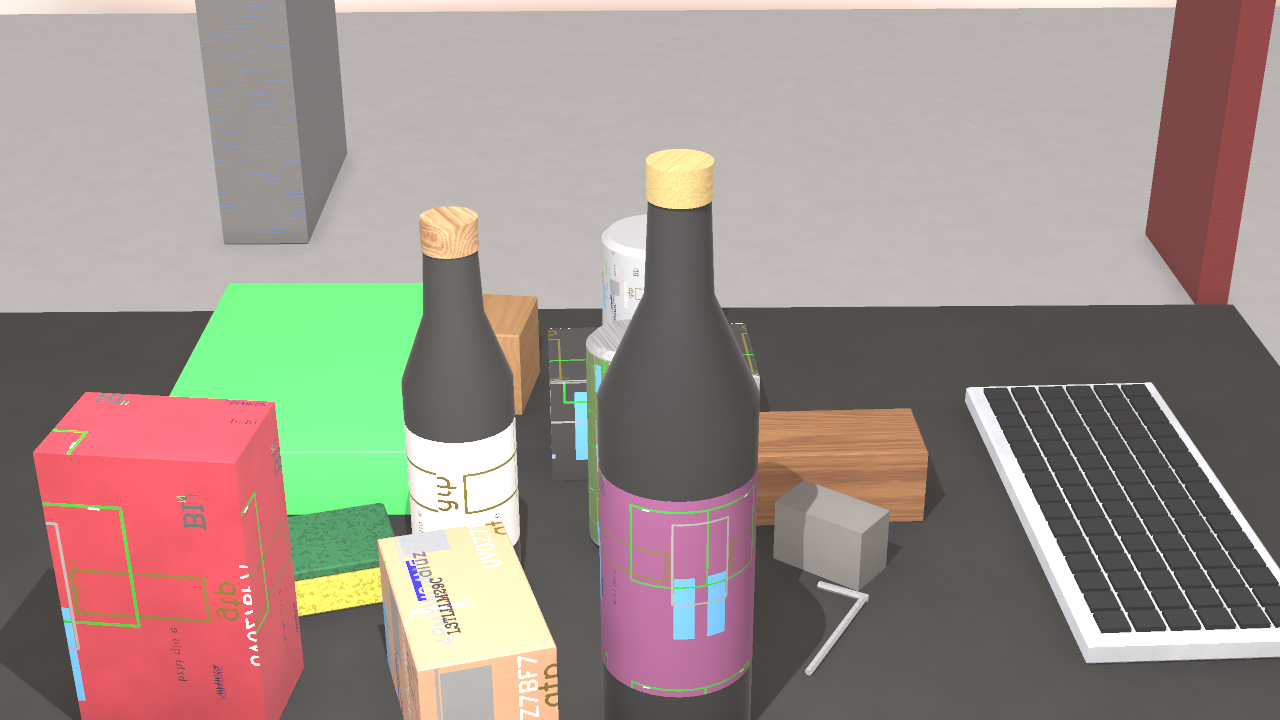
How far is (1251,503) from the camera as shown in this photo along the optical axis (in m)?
1.076

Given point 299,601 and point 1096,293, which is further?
point 1096,293

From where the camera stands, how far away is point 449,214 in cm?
89.1

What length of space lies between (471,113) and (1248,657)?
3.799 metres

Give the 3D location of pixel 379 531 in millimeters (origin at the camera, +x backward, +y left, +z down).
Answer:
(-993, 149, 98)

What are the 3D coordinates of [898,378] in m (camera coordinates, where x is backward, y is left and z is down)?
(-1.231, -0.184, 0.013)

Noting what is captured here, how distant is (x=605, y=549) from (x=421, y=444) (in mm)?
143

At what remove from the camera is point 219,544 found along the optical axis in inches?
32.36

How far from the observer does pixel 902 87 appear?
15.572ft

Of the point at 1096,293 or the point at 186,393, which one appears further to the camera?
the point at 1096,293

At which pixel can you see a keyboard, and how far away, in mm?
(1130, 524), 1022 mm

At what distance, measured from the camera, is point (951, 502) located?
107.8 cm

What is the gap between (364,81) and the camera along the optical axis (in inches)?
189.65

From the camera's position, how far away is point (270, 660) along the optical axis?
86.8 centimetres

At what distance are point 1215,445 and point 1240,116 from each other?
2.313m

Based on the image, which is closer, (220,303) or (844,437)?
(844,437)

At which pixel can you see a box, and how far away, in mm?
(172, 557), 829 mm

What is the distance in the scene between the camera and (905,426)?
106.4 centimetres

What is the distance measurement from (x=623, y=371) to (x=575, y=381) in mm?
290
